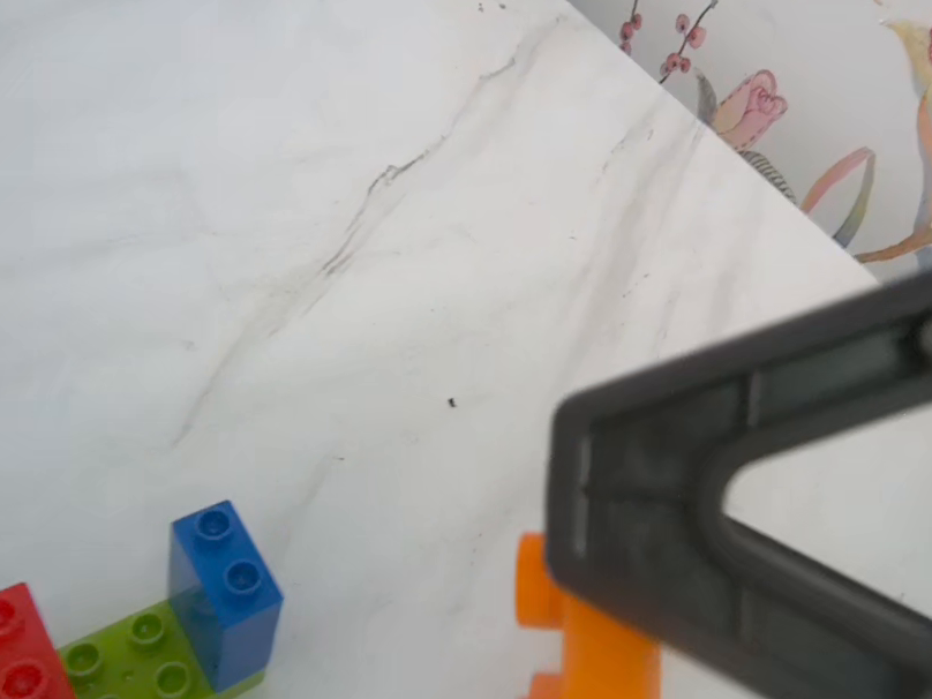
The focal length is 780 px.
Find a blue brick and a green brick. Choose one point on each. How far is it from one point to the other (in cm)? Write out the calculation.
Blue brick: at (230, 599), depth ≈ 19.2 cm
Green brick: at (137, 676), depth ≈ 20.9 cm
Difference in the image plane ≈ 4.1 cm
Depth difference = 20.9 - 19.2 = 1.7 cm
Total distance = sqrt(difference in the image plane^2 + depth difference^2) = sqrt(4.1^2 + 1.7^2) = 4.4 cm
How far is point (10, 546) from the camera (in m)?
0.23
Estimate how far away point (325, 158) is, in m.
0.40
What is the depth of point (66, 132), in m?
0.34
